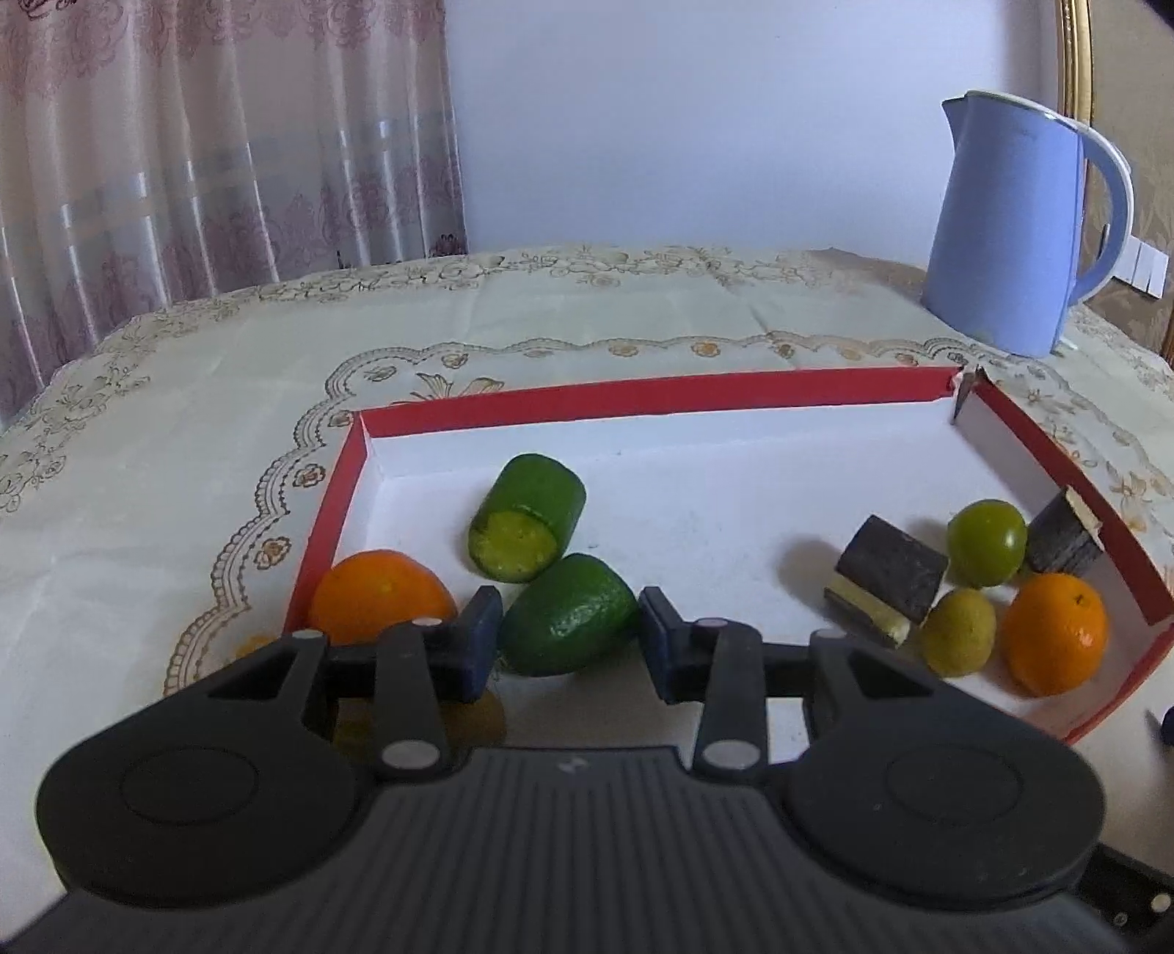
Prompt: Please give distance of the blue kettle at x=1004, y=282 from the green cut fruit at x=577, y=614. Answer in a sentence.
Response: The blue kettle at x=1004, y=282 and the green cut fruit at x=577, y=614 sit about 46.4cm from each other.

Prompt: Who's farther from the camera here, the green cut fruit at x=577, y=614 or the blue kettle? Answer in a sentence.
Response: Between the green cut fruit at x=577, y=614 and the blue kettle, the one lying at greater depth is the blue kettle.

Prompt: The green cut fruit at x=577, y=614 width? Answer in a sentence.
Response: To fit around the green cut fruit at x=577, y=614, the fingers should spread 2.7cm.

